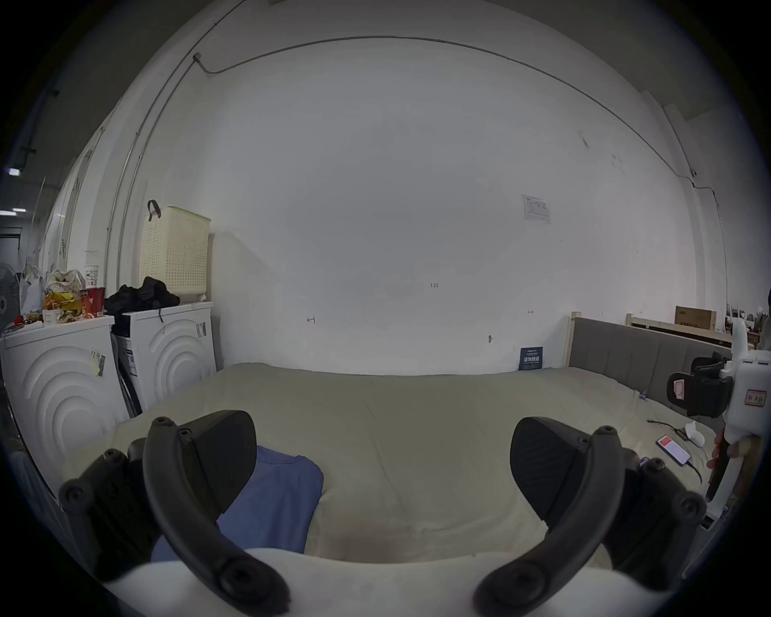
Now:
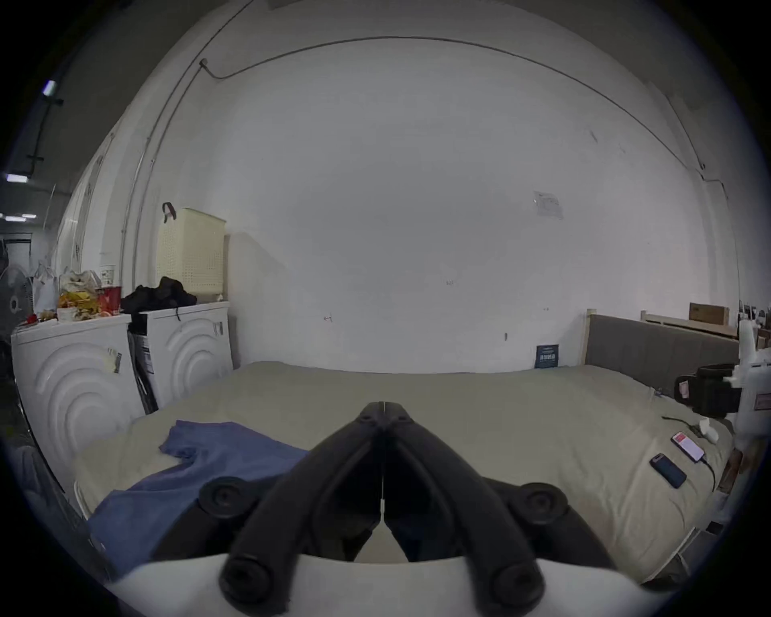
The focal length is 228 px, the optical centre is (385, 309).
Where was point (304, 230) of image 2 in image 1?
[288, 230]
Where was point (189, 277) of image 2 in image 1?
[173, 277]
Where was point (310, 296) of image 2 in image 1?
[294, 297]
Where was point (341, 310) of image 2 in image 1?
[324, 312]
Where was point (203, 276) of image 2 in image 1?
[187, 276]
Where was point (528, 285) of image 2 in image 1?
[513, 288]
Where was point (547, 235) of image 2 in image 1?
[533, 239]
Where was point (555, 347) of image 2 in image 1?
[540, 350]
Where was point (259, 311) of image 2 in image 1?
[242, 312]
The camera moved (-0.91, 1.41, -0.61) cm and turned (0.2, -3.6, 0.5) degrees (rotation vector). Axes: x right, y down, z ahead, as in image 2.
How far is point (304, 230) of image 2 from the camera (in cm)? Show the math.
Match in image 1: (288, 230)
Lens distortion: too large to triangulate
Estimated depth ≈ 116.0 cm
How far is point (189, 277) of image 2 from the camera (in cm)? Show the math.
Match in image 1: (173, 277)
Lens distortion: too large to triangulate
Estimated depth ≈ 84.3 cm
